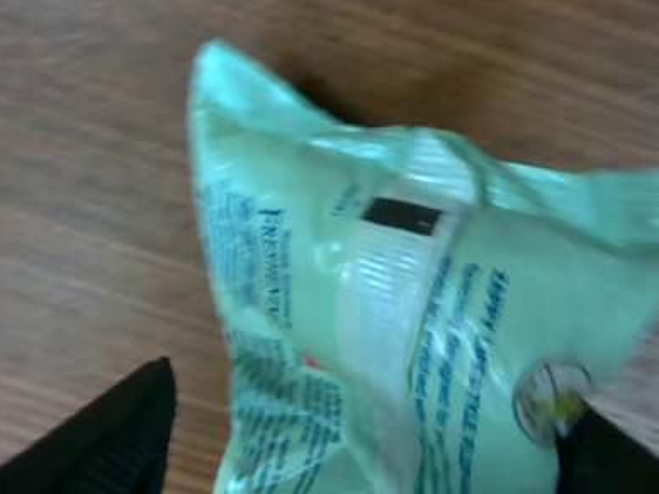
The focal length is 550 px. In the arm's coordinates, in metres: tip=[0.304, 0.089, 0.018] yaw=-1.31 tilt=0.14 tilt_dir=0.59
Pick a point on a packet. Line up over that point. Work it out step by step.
Packet: at (445, 282)
Where the gripper would land: (347, 300)
Error right in the image ≈ 0.016 m
Error up in the image ≈ 0.023 m
Image right, in the arm's axes = (cos(yaw), sin(yaw)) = (cos(-1.31), sin(-1.31)) = (0.258, -0.966)
Image up, in the arm's axes = (-sin(yaw), cos(yaw)) = (0.966, 0.258)
Move = error right * image right + error up * image up = 0.016 * (0.258, -0.966) + 0.023 * (0.966, 0.258) = (0.026, -0.010) m
Target = tip + move = (0.304, 0.089) + (0.026, -0.010) = (0.330, 0.079) m
Length of the move = sqrt(0.026^2 + (-0.010)^2) = 0.028 m
Lined up to begin with (within 0.02 m)? 0.028 >= 0.02, so no
